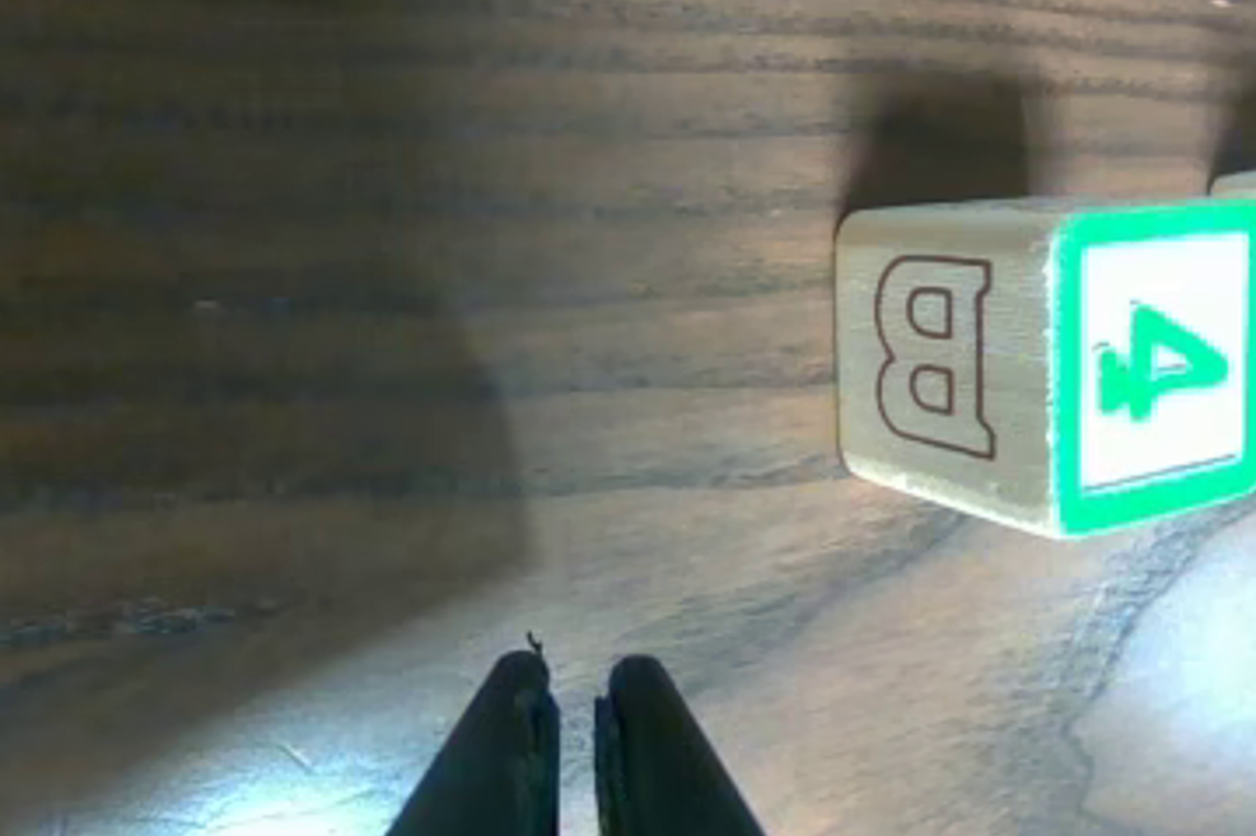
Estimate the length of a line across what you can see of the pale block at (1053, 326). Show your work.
Physical size ≈ 3.0 cm
Opposite edges: (1053, 201), (1053, 533)
Size in pixels = 533 - 201 = 332 px
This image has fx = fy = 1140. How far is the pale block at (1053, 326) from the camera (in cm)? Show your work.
Distance = focal length * physical size / size in pixels = 1140 * 3.0 / 332 = 10.3 cm
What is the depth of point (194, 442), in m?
0.096
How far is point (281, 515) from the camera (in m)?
0.100
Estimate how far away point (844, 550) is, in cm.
12.8
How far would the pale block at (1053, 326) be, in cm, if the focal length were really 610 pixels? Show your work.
Distance = focal length * physical size / size in pixels = 610 * 3.0 / 332 = 5.5 cm
